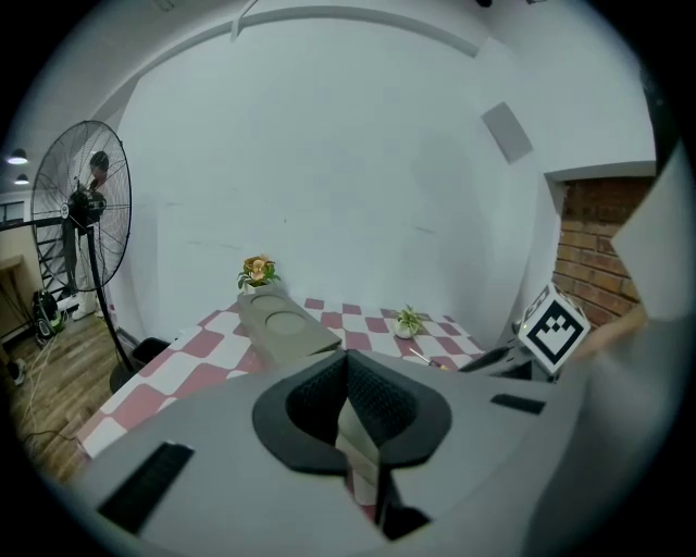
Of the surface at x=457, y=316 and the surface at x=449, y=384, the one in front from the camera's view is the surface at x=449, y=384.
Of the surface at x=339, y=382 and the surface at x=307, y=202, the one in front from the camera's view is the surface at x=339, y=382.
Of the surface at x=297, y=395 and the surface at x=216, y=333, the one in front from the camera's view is the surface at x=297, y=395.
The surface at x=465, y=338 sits 45.8 cm from the camera.
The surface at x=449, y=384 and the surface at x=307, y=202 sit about 54.5 cm from each other.
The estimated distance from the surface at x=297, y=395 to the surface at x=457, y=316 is 74.0 cm.
